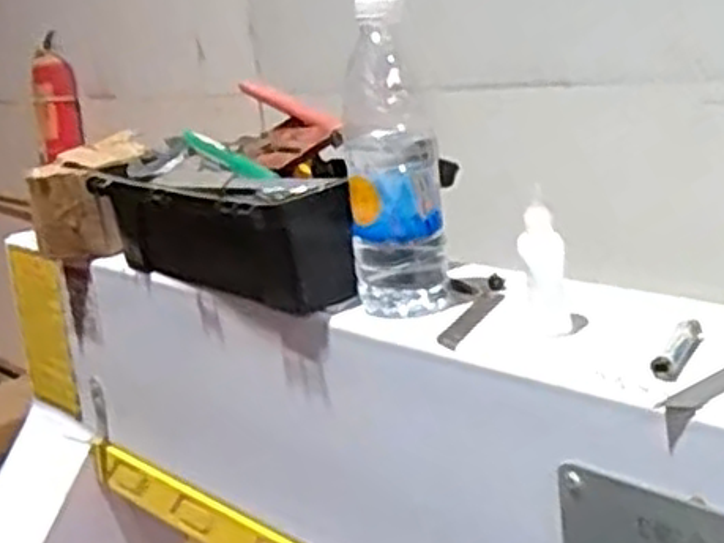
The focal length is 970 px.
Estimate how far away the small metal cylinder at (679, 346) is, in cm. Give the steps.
Edges: (697, 320), (657, 379)
Real span ~ 4.0 cm
Span in pixels = sqrt((697 - 657)**2 + (379 - 320)**2) = 71 px
Distance = focal length * real span / span in pixels = 970 * 4.0 / 71 = 54.6 cm
